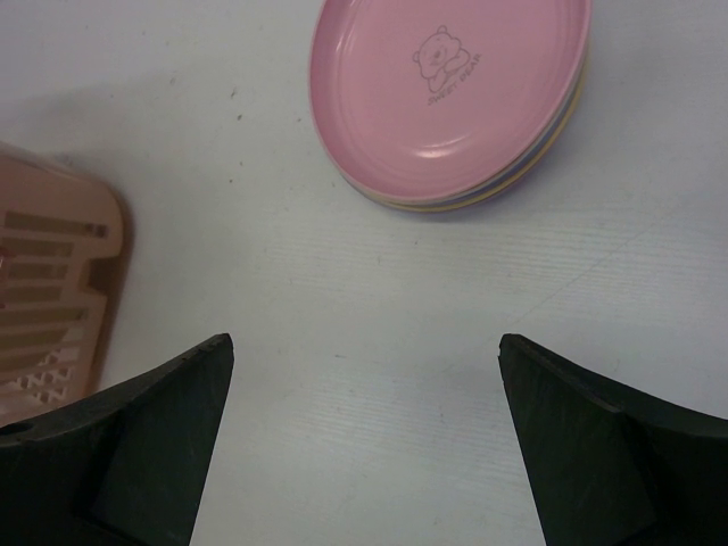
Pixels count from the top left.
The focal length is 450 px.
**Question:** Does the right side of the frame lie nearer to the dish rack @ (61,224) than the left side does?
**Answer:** No.

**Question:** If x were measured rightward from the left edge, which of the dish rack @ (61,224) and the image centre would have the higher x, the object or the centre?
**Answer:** The centre.

